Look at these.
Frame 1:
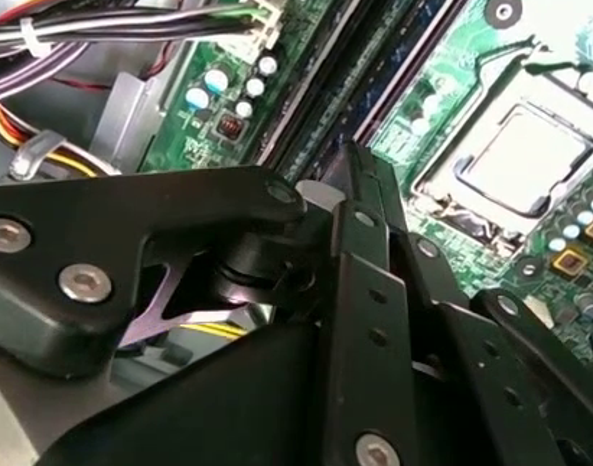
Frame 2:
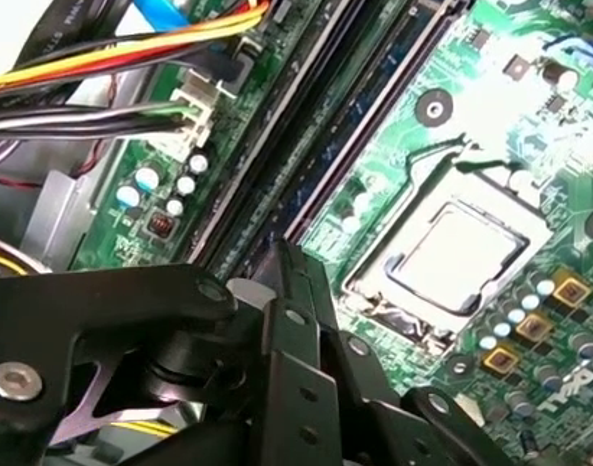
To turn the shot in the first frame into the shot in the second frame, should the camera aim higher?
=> yes
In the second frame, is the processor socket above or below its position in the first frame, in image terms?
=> below
